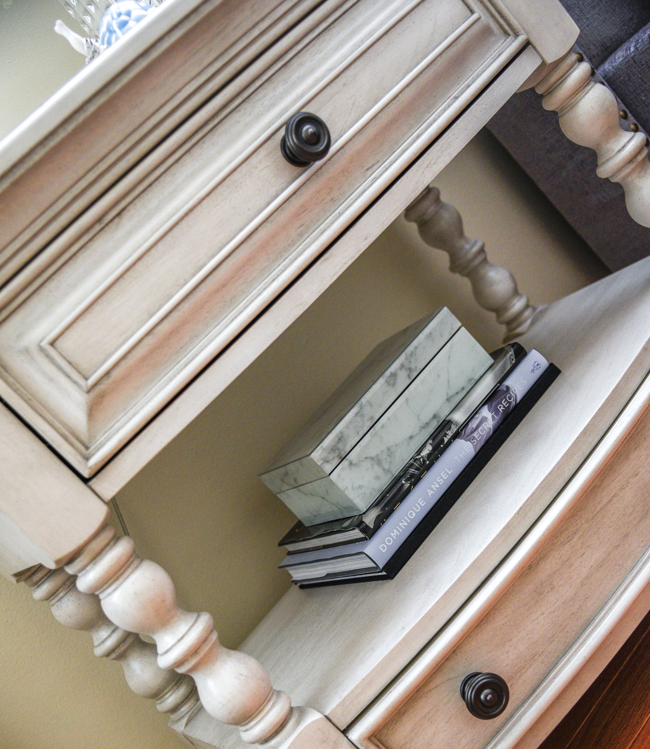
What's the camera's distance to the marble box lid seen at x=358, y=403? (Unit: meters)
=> 0.887m
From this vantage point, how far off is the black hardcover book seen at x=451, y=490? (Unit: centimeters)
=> 86.4cm
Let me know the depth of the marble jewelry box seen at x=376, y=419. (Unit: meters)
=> 0.889m
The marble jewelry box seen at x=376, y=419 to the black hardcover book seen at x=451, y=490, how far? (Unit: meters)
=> 0.095m
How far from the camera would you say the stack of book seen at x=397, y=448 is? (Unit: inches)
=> 35.1in
